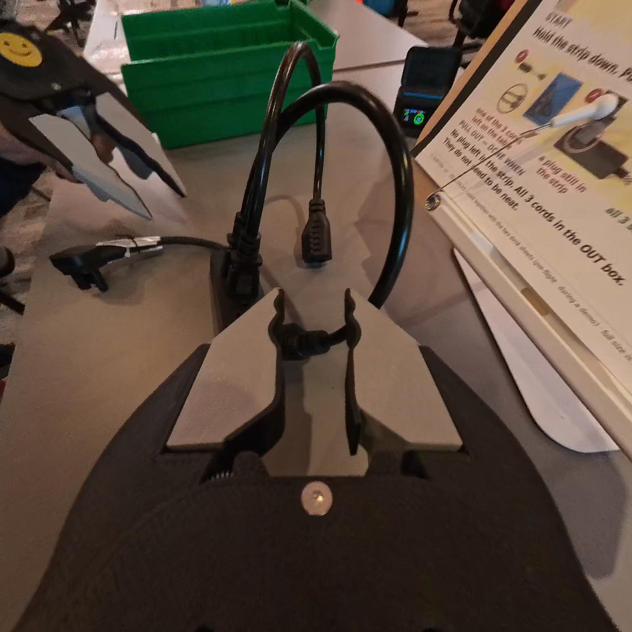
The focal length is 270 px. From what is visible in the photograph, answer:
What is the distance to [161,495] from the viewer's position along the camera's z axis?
0.053m

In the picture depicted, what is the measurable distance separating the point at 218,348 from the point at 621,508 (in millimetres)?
283

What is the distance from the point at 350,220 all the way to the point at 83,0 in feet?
15.530

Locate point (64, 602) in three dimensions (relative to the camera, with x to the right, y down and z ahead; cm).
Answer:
(-3.9, 4.4, 4.1)

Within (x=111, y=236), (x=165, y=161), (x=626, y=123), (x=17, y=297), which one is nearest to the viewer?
(x=626, y=123)

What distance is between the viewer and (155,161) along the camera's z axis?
0.851 ft

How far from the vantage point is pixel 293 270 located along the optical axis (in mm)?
287

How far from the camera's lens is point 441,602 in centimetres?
3.8

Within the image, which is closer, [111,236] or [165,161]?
[165,161]

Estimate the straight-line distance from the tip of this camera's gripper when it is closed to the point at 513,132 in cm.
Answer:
16.8

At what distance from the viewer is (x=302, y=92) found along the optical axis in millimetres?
396

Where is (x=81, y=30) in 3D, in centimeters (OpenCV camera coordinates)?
(-254.3, -309.6, 287.5)

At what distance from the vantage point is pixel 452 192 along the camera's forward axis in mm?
200

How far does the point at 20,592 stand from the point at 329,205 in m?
0.406

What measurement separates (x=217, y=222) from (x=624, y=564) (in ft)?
1.452

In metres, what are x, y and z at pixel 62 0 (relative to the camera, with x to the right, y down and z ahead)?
(-2.507, -3.114, 2.617)

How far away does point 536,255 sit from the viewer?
0.159m

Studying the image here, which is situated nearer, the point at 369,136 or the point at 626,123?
the point at 626,123

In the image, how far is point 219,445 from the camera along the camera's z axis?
6.2 cm

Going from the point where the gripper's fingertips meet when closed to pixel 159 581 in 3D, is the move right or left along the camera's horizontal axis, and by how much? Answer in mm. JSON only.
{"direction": "left", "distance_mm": 23}

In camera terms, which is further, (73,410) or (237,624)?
(73,410)

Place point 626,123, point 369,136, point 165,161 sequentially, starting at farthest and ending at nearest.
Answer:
point 369,136 → point 165,161 → point 626,123

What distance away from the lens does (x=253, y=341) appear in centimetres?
9.5

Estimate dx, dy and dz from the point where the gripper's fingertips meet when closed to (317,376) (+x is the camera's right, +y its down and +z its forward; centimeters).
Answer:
(0.2, 6.6, 7.5)

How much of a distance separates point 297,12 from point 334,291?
0.516m

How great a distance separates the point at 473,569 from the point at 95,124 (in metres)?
0.393

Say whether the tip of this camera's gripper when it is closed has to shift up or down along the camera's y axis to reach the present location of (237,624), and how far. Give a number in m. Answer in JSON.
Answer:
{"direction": "down", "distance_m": 0.057}
